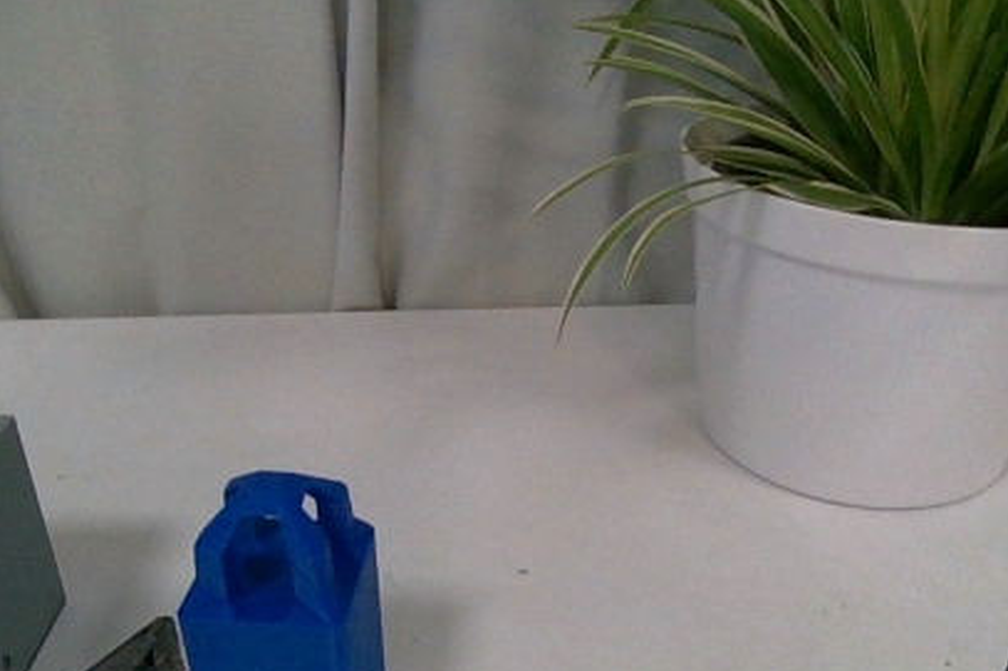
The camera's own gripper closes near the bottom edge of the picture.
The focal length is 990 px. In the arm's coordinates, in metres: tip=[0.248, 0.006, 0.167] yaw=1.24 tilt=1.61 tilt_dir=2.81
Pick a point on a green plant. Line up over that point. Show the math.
Green plant: pixel (939, 16)
Spot straight below the gripper: below the image
Error right in the image ≈ 0.143 m
Error up in the image ≈ 0.277 m
Image right, in the arm's axes = (cos(yaw), sin(yaw)) = (cos(1.24), sin(1.24)) = (0.325, 0.946)
Image up, in the arm's axes = (-sin(yaw), cos(yaw)) = (-0.946, 0.325)
Move = error right * image right + error up * image up = 0.143 * (0.325, 0.946) + 0.277 * (-0.946, 0.325) = (-0.216, 0.225) m
Target = tip + move = (0.248, 0.006) + (-0.216, 0.225) = (0.032, 0.231) m
Distance to move = sqrt((-0.216)^2 + 0.225^2) = 0.312 m
Lined up already (within 0.02 m)? 0.312 >= 0.02, so no
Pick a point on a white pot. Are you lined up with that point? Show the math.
White pot: pixel (890, 347)
Spot straight below the gripper: below the image
Error right in the image ≈ 0.137 m
Error up in the image ≈ 0.256 m
Image right, in the arm's axes = (cos(yaw), sin(yaw)) = (cos(1.24), sin(1.24)) = (0.325, 0.946)
Image up, in the arm's axes = (-sin(yaw), cos(yaw)) = (-0.946, 0.325)
Move = error right * image right + error up * image up = 0.137 * (0.325, 0.946) + 0.256 * (-0.946, 0.325) = (-0.198, 0.213) m
Target = tip + move = (0.248, 0.006) + (-0.198, 0.213) = (0.050, 0.219) m
Distance to move = sqrt((-0.198)^2 + 0.213^2) = 0.291 m
Lined up (within 0.02 m)? 0.291 >= 0.02, so no
